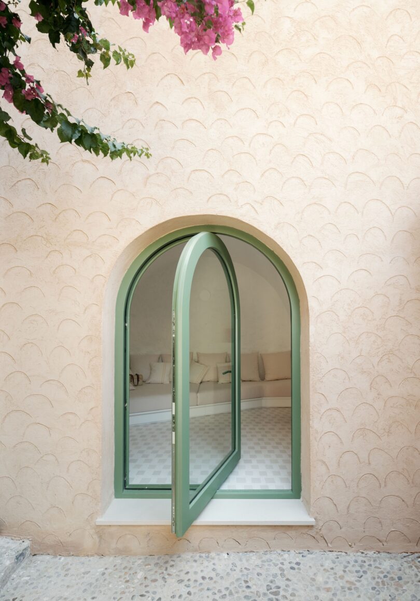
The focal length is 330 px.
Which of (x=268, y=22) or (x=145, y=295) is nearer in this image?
(x=268, y=22)

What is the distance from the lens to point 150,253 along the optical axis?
2.01m

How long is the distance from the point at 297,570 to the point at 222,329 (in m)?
1.31

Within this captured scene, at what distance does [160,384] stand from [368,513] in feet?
9.26

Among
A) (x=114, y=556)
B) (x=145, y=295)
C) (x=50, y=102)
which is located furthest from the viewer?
(x=145, y=295)

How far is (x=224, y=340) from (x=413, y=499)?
4.41ft

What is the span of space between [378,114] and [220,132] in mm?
892

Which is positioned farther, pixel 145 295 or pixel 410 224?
pixel 145 295

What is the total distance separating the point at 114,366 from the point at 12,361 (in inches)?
21.0

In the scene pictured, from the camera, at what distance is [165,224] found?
187 centimetres

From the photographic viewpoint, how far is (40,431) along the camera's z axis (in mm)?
1783

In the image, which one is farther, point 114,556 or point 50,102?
point 114,556

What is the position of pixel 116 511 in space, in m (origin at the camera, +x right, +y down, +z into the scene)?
(-0.51, 1.17, 1.83)

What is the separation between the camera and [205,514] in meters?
1.80

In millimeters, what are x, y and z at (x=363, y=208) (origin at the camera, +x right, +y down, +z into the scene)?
(851, -511, 1836)

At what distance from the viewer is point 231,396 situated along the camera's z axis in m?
2.23

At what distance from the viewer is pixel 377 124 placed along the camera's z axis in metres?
1.85

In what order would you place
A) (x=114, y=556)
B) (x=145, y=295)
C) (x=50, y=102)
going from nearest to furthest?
(x=50, y=102), (x=114, y=556), (x=145, y=295)

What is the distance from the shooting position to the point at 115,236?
1819 mm

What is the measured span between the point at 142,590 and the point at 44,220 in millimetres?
1903

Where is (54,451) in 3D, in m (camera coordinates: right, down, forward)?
(-0.84, 0.81, 1.78)

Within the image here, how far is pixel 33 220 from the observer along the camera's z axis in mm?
1813

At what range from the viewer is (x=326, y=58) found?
1847mm
